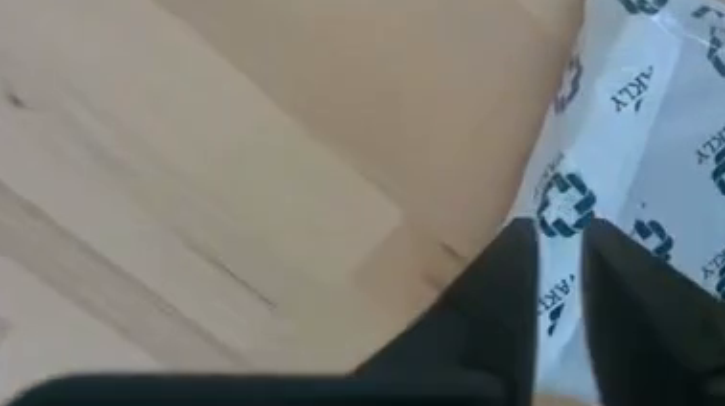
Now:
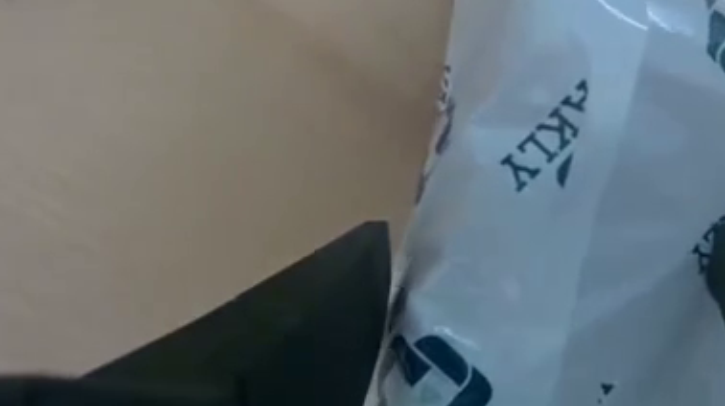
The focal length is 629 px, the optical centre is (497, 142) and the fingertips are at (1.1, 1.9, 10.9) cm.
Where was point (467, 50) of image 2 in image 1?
[595, 43]
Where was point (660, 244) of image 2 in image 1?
[679, 147]
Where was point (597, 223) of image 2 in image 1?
[651, 133]
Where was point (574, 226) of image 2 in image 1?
[641, 133]
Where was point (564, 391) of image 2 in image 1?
[627, 204]
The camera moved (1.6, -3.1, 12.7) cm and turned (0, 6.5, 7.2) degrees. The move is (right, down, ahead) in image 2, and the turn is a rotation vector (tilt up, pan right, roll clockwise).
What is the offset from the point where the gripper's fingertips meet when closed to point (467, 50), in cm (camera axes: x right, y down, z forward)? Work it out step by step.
Match in image 1: (595, 43)
Lens distortion: too large to triangulate
Depth by eye ≈ 9.7 cm
Right of the camera = (x - centre x) * depth / focal length = (467 - 497) * 9.7 / 629 = -0.5 cm
Down from the camera = (y - centre y) * depth / focal length = (50 - 142) * 9.7 / 629 = -1.4 cm
Offset = (right, down, depth) - fingertips = (-0.5, -1.4, 9.7) - (1.1, 1.9, 10.9) = (-1.6, -3.3, -1.2) cm
Between the fingers? no
